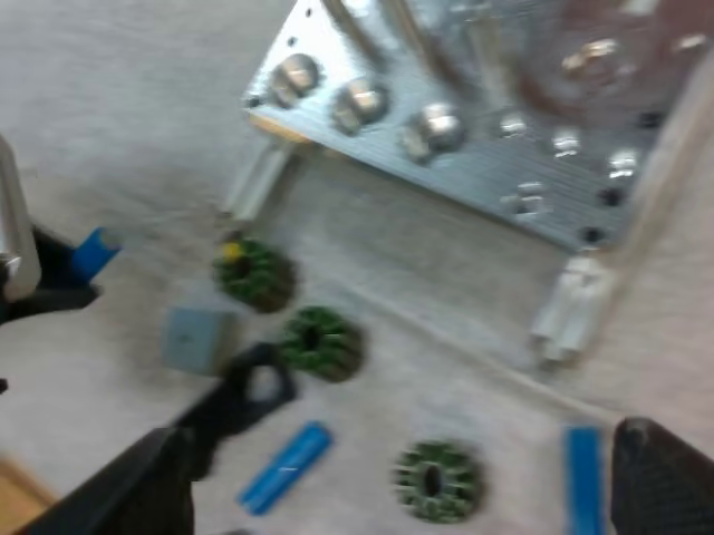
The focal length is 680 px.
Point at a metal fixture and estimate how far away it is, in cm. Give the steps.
Location: (363, 99)
Edges: (334, 117), (385, 89)
Apparent size = √((385 - 334)² + (117 - 89)²) = 58 px
Actual size ≈ 3.5 cm
Depth = focal length · actual size / apparent size = 680 · 3.5 / 58 = 41.0 cm
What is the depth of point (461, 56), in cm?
39.3
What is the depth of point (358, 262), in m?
0.44
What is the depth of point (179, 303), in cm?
48.0
